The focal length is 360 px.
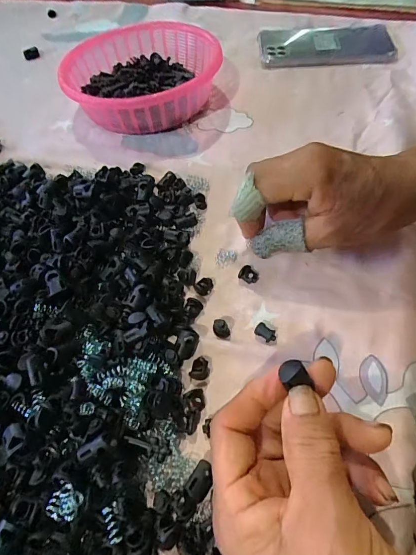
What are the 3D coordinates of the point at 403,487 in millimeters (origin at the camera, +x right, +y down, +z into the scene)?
(109, 117, 198)

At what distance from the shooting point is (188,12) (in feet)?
1.958

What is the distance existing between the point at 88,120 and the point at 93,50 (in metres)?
0.105

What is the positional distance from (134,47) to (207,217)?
11.41 inches

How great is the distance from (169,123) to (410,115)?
25.7 centimetres

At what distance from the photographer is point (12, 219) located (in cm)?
30.7

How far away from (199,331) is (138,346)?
4.8 cm

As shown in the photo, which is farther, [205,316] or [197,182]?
[197,182]

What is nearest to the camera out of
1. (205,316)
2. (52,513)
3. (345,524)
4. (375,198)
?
(345,524)

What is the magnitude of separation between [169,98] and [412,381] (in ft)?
1.029

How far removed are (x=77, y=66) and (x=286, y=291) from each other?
36.1 cm

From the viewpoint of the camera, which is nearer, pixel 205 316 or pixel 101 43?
pixel 205 316

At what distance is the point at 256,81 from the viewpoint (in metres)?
0.457

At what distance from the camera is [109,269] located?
0.891 feet

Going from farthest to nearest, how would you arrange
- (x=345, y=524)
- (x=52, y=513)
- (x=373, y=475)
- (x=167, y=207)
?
(x=167, y=207)
(x=52, y=513)
(x=373, y=475)
(x=345, y=524)

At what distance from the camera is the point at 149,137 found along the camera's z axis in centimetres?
38.8

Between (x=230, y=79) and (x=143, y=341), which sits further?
(x=230, y=79)

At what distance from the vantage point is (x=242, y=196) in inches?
9.61

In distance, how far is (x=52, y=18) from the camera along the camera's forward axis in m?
0.580

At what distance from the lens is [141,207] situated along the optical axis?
306mm

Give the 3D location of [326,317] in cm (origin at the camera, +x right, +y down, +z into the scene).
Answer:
(8.5, 2.9, 25.7)

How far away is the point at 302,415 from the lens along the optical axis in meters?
0.161

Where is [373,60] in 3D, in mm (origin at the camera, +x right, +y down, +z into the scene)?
(218, -285, 469)
